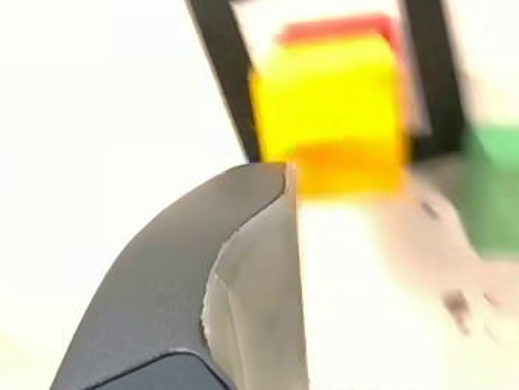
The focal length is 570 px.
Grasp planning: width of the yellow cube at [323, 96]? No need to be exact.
I'd say 4 cm.

